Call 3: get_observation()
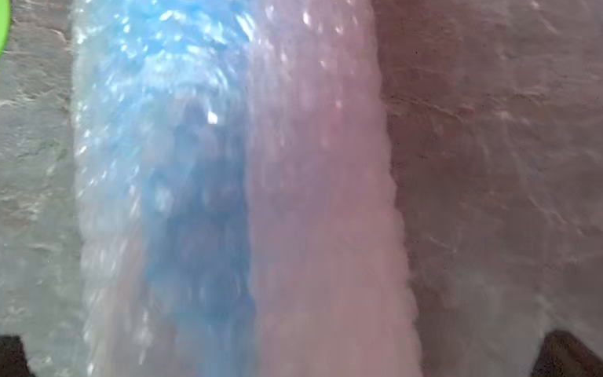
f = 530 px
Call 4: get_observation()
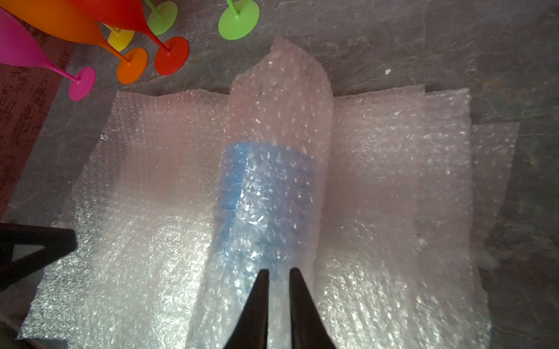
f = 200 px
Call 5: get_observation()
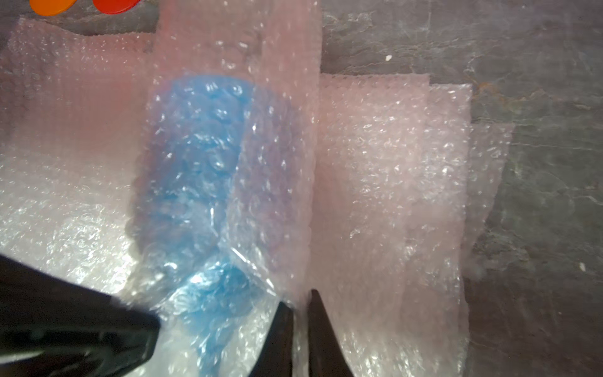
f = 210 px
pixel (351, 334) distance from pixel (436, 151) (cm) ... 13.1
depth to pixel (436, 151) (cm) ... 14.8
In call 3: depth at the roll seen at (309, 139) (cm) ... 12.4
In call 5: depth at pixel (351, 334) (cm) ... 14.4
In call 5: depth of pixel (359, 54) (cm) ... 22.5
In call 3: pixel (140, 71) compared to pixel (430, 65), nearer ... pixel (140, 71)
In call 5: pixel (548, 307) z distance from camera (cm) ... 16.4
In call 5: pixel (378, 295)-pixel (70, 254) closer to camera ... pixel (378, 295)
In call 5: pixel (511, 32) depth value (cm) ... 21.6
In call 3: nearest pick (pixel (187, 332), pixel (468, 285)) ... pixel (187, 332)
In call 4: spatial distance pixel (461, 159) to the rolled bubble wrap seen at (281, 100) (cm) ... 15.6
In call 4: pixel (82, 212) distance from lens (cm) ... 26.2
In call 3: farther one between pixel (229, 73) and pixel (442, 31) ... pixel (442, 31)
